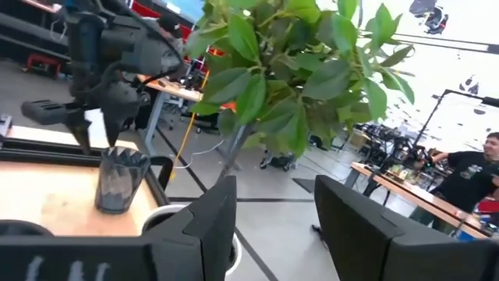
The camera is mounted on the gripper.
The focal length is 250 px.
[request] Looking at the image, does the plant pot at <164, 211> sit to the right of the end effector?
[reply] No.
[request] in gripper-cam coordinates, is the plant pot at <164, 211> an up move or a down move?
[reply] Down.
[request] Determine the axial distance between the fingertips and the plant pot at <164, 211>. (in mm)
[reply] ~190mm.
